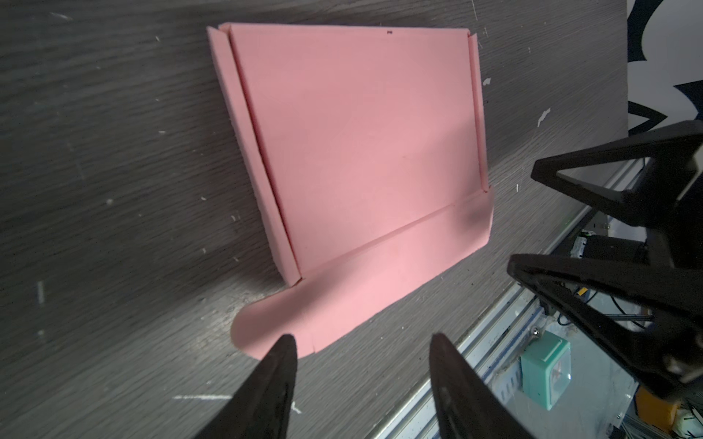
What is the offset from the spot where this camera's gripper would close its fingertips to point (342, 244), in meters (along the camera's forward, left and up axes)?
(0.031, 0.008, 0.034)

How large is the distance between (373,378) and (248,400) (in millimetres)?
159

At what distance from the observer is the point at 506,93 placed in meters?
0.249

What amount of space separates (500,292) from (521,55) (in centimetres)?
24.0

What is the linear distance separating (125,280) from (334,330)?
10.2cm

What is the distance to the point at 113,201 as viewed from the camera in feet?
0.365

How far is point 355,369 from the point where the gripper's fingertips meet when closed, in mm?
114

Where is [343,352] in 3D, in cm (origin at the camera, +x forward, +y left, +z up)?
(18.2, 1.2, -9.9)

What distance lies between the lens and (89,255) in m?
0.109

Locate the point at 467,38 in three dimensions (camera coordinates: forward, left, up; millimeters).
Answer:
(157, -68, 102)

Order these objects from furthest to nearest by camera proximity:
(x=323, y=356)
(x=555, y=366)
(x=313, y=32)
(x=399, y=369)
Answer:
(x=555, y=366) > (x=399, y=369) > (x=323, y=356) > (x=313, y=32)

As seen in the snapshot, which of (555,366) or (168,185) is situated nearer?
(168,185)

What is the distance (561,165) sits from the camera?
0.176 meters

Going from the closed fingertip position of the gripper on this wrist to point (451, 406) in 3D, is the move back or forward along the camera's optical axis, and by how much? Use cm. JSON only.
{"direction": "back", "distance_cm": 3.6}

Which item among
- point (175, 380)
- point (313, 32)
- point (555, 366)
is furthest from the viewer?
point (555, 366)

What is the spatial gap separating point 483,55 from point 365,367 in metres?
0.274

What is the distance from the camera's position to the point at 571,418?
411mm

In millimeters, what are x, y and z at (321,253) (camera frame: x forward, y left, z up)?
(119, 19, -20)

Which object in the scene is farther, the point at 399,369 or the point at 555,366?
the point at 555,366

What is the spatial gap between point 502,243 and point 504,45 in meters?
0.188

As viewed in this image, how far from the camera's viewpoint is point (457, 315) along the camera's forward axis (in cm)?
24.4

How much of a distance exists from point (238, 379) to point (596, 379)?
2.061 feet

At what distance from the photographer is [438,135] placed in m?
0.152

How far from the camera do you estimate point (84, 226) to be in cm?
10.7

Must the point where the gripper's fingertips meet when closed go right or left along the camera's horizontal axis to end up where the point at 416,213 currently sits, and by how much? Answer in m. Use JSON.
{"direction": "right", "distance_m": 0.034}

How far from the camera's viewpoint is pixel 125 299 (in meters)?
0.117
